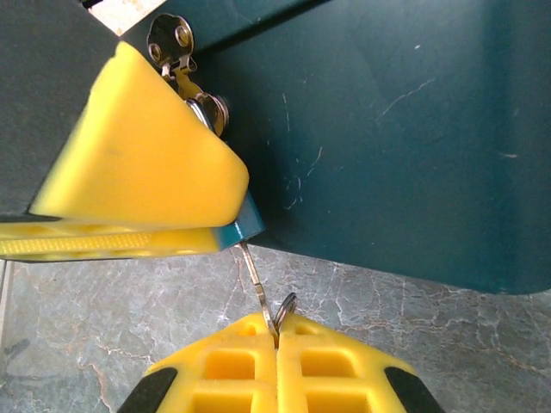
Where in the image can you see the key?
[258, 284]

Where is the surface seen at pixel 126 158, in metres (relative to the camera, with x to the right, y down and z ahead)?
(-0.028, -0.008, 0.062)

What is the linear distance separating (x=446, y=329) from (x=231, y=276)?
127 millimetres

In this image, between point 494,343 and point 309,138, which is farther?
point 494,343

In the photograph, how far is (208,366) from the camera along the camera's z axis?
6.9 cm

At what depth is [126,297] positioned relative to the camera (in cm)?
27.2

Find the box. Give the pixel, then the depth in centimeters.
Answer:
(387, 129), 6.3 centimeters

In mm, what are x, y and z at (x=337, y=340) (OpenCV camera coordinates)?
(13, 30, 75)

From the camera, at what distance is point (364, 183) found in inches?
2.76

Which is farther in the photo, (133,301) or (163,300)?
(133,301)

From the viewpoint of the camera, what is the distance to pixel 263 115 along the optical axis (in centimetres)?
8.0

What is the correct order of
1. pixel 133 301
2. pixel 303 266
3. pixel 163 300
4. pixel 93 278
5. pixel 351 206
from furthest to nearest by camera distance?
pixel 93 278 → pixel 133 301 → pixel 163 300 → pixel 303 266 → pixel 351 206

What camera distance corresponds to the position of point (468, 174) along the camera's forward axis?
0.057 meters

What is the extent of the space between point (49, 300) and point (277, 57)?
0.404 meters

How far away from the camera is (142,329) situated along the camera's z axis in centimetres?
23.5

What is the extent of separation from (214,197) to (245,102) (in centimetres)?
2.5

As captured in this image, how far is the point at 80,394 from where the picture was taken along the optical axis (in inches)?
9.22

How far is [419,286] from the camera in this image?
0.461 ft

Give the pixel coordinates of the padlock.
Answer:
(248,227)

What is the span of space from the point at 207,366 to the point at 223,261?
15.9cm
